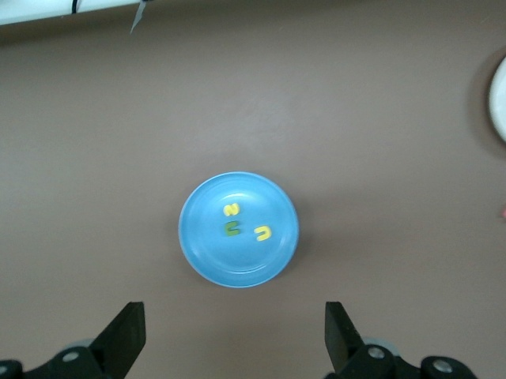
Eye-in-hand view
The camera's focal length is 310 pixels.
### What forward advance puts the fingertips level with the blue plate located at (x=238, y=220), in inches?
14.4

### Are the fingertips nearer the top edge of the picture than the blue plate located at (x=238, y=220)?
No

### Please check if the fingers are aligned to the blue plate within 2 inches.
Yes

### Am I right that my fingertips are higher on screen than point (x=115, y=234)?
No

